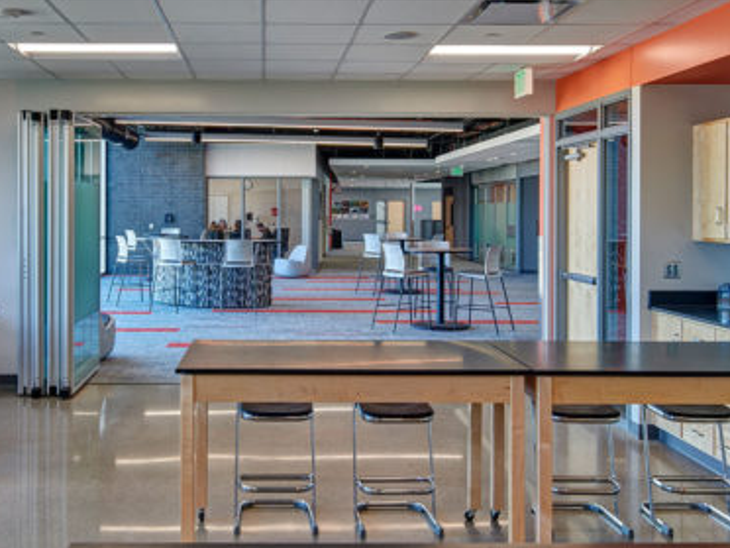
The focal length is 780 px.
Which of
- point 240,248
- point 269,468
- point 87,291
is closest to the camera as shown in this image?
point 269,468

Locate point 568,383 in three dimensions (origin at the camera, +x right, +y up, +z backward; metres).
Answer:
(0.87, -0.47, -3.27)

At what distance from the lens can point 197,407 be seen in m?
3.86

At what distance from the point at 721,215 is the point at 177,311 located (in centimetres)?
982

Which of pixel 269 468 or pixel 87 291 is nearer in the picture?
pixel 269 468

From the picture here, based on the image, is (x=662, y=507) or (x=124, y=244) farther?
(x=124, y=244)

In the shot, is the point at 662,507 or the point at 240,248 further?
the point at 240,248

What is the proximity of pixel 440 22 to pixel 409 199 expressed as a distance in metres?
22.7

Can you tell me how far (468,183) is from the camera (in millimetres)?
23427

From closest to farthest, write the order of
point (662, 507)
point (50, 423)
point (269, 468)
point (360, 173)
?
point (662, 507) < point (269, 468) < point (50, 423) < point (360, 173)

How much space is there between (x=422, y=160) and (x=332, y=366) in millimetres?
14809

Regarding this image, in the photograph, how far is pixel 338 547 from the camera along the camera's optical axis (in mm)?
1425

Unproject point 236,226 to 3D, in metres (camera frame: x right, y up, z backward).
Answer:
(-2.53, 1.00, -16.50)

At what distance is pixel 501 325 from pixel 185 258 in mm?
5386

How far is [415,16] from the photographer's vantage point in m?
4.63

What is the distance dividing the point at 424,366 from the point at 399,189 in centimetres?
2410

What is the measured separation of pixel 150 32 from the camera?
5355mm

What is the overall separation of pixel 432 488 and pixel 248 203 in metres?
13.9

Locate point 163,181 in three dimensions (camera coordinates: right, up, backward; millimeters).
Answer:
(-3935, 1898, -16429)

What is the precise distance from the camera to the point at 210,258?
13.1 meters

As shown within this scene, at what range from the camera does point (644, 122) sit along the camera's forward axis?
204 inches

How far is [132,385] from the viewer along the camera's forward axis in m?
7.70

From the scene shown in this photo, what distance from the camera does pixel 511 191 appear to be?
63.1 ft
